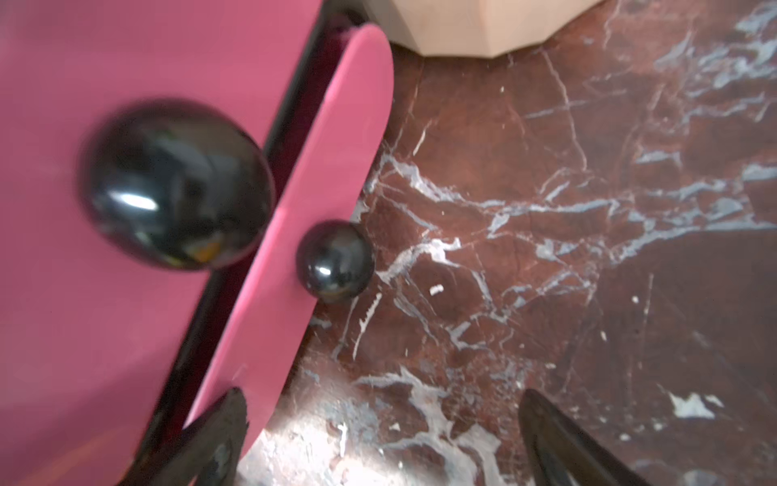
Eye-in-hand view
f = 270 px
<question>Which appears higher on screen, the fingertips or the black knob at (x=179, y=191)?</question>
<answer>The black knob at (x=179, y=191).</answer>
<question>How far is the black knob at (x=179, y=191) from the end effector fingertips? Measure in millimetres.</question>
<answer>84 mm.</answer>
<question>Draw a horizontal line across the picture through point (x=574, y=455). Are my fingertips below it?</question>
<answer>No.</answer>
